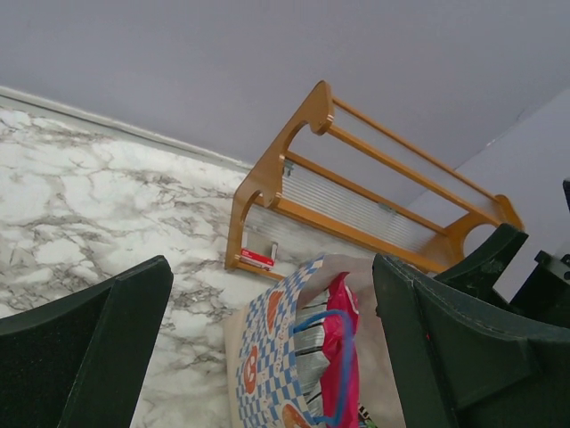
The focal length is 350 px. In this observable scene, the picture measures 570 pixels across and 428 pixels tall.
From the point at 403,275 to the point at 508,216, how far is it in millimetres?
717

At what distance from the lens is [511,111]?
0.811 m

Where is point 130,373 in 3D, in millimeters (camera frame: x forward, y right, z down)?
(109, -50, 49)

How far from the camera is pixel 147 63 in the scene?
58.1cm

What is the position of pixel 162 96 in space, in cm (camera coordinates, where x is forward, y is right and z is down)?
(63.8, -23.1, -22.4)

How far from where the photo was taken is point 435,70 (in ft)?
2.240

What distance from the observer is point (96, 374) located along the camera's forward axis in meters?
0.090

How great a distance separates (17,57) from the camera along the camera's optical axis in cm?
53.9

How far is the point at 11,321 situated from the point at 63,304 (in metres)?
0.014

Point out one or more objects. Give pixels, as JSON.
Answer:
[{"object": "pink bag", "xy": [343, 352]}]

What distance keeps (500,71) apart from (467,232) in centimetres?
34.0

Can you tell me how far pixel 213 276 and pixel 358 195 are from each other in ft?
1.059

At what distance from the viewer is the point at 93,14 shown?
0.507 meters

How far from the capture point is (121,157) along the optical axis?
2.044ft

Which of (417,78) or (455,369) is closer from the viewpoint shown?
(455,369)

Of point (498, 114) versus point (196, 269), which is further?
point (498, 114)

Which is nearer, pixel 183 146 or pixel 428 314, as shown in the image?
pixel 428 314

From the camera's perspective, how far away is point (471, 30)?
0.623m
